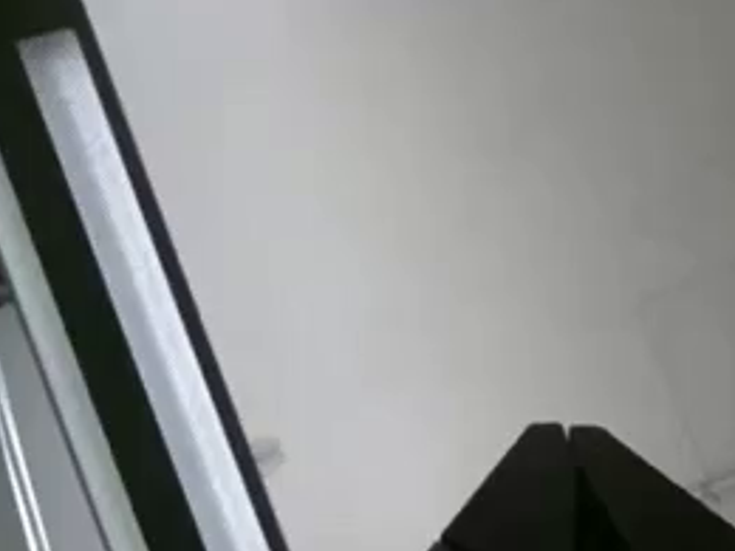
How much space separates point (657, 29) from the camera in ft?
1.92

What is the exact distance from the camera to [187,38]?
0.62 metres

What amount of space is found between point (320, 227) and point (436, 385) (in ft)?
0.42

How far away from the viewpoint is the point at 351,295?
61.0 centimetres

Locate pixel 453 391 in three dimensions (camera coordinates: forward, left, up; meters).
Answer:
(0.602, -0.058, -0.076)

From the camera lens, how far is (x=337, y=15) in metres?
0.61

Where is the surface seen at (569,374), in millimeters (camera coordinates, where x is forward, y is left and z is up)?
(594, -134, -65)

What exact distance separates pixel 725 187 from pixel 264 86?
1.014 ft

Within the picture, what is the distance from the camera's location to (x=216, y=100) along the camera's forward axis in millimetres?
621

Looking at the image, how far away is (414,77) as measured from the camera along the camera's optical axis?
60.5 centimetres

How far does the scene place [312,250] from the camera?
0.61 metres

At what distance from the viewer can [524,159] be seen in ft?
1.96

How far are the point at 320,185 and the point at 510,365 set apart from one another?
6.75 inches

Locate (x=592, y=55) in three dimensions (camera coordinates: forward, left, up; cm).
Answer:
(59.0, -14.7, 14.4)

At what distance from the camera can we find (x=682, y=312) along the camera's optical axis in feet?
1.92

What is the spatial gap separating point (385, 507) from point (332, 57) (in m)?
0.30

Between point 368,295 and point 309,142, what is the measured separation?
10.7cm

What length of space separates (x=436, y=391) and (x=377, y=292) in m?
0.08
